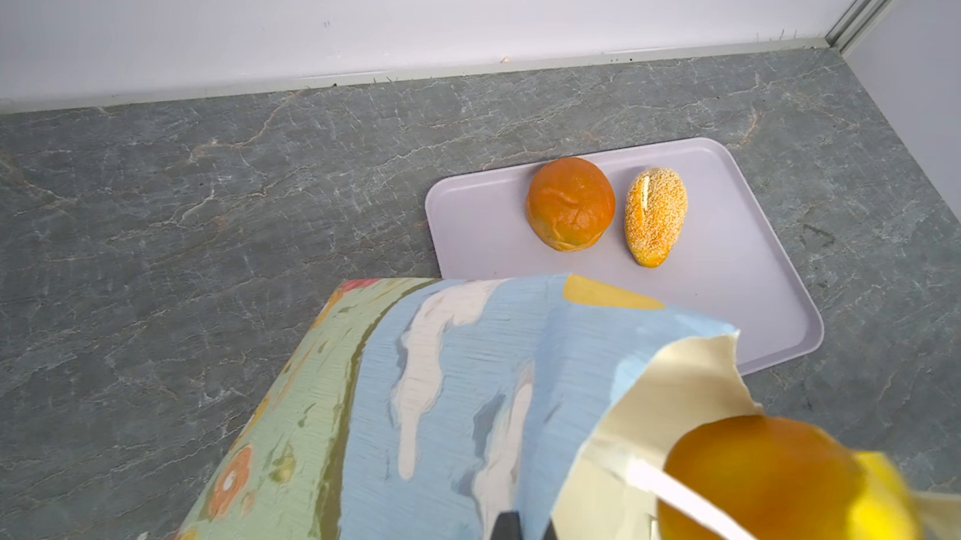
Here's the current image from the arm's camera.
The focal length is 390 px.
<question>Gripper yanks the bun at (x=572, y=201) sideways, camera view: which way does it go, right or left?</question>
<answer>left</answer>
<question>To push the bun toward the gripper, which side of it should your hand go on, right or left, as seen from the camera?</question>
<answer>right</answer>
